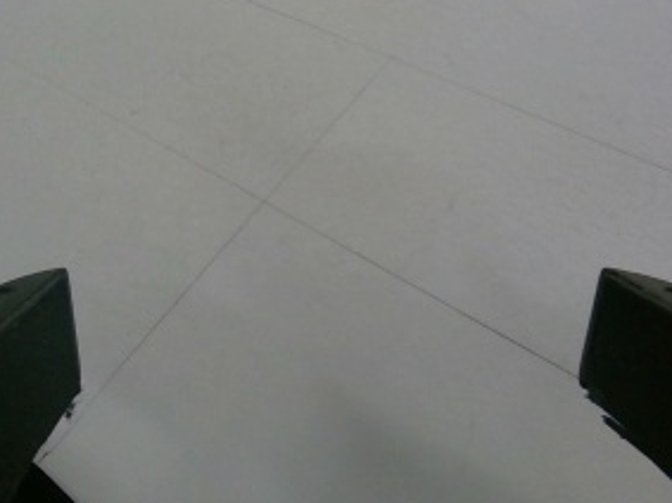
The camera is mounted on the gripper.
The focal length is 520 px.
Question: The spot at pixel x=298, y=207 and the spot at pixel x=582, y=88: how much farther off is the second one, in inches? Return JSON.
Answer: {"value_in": 1.4}

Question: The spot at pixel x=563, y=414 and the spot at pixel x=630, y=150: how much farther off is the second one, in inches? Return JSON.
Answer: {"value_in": 2.1}

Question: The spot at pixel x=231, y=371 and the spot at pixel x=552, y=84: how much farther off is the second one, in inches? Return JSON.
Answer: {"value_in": 2.7}

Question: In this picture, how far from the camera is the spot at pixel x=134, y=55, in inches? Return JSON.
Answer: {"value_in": 8.9}

